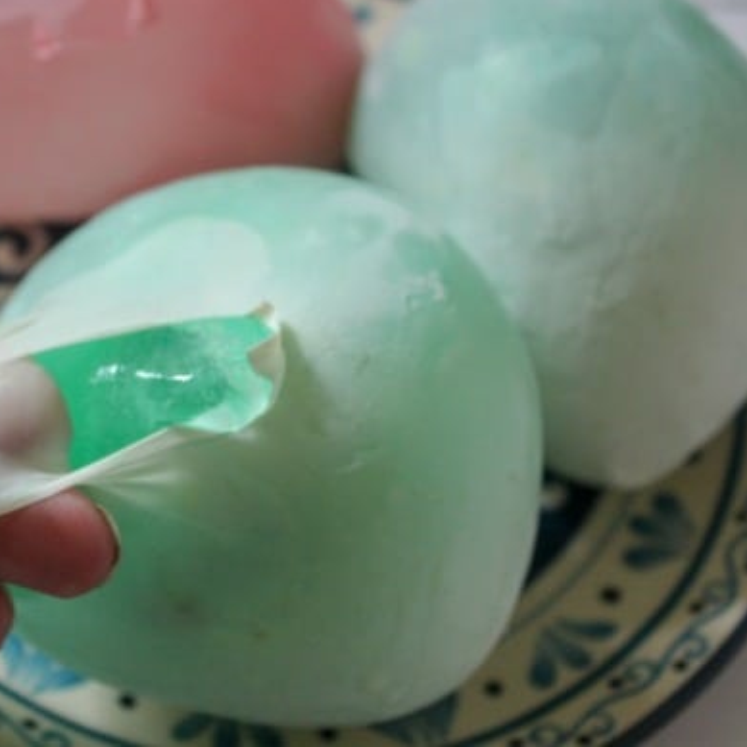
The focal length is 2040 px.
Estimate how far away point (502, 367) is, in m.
0.323
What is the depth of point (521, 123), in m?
0.359
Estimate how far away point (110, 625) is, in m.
0.322
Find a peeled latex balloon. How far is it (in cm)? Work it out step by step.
Position in the image: (283, 446)
Endpoints: (179, 187), (386, 717)
Apparent size = √((386 - 179)² + (717 - 187)²) = 569 px
True size ≈ 8.8 cm
Distance from the camera = focal length · true size / apparent size = 2040 · 8.8 / 569 = 31.6 cm
